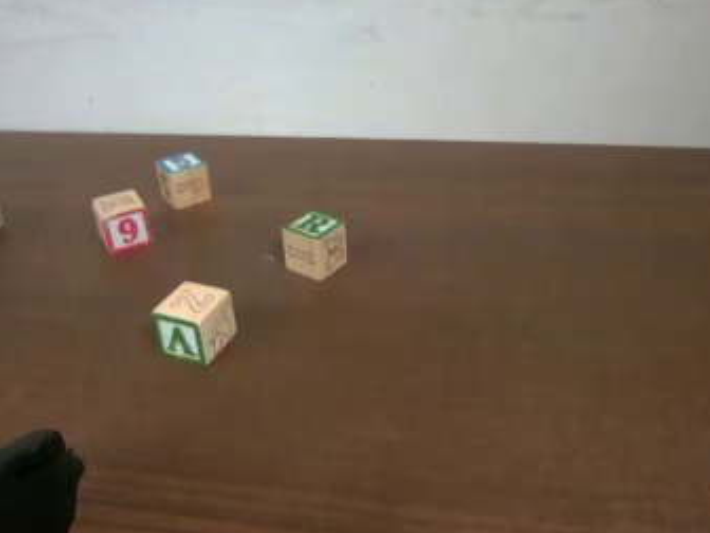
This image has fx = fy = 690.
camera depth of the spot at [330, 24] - 0.575 meters.
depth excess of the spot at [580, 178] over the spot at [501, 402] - 0.202 meters.
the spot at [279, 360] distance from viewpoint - 0.378 meters.
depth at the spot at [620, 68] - 0.558 meters.
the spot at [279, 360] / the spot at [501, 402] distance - 0.120 meters.
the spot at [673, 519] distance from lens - 0.283 meters.
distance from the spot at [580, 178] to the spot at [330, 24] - 0.247 meters.
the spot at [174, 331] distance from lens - 0.372 meters.
